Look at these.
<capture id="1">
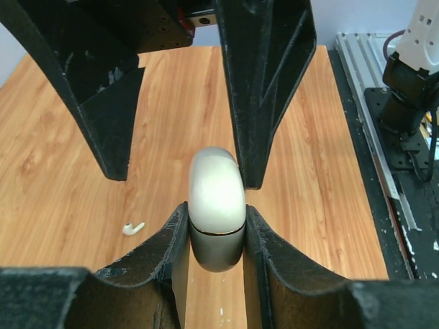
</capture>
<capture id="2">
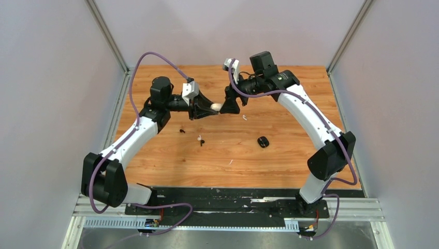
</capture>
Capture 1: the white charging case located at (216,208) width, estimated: 0.022 m.
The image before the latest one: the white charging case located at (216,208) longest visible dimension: 0.053 m.
